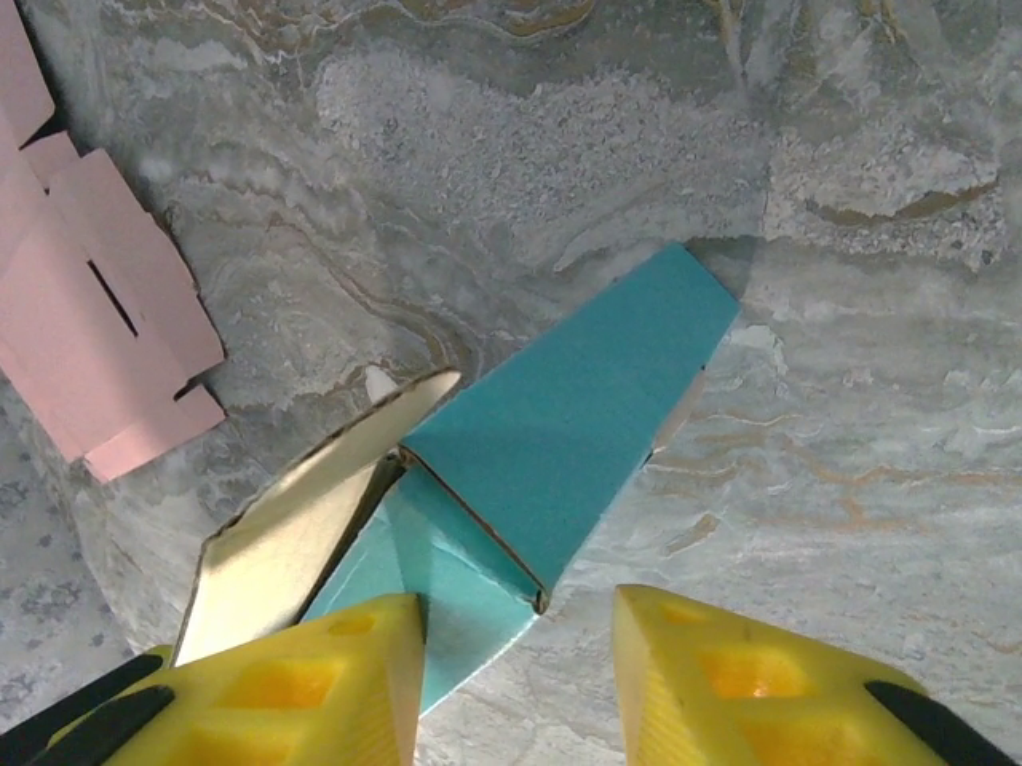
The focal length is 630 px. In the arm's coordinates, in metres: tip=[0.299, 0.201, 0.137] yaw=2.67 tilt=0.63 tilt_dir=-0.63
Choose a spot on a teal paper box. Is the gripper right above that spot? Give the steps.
Teal paper box: pixel (559, 431)
Going straight down, the gripper lands at: (520, 619)
Error right in the picture: about -0.006 m, after correcting for the viewing angle (in raw pixels, the point is right of the landing spot)
Error up in the picture: about 0.021 m
Picture right, in the arm's axes = (cos(yaw), sin(yaw)) = (cos(2.67), sin(2.67)) = (-0.891, 0.454)
Picture up, in the arm's axes = (-sin(yaw), cos(yaw)) = (-0.454, -0.891)
Move = error right * picture right + error up * picture up = -0.006 * (-0.891, 0.454) + 0.021 * (-0.454, -0.891) = (-0.004, -0.021) m
New position = tip + move = (0.299, 0.201) + (-0.004, -0.021) = (0.295, 0.180) m
Length of the move = sqrt((-0.004)^2 + (-0.021)^2) = 0.021 m
Lined up (within 0.02 m)? 0.021 >= 0.02, so no
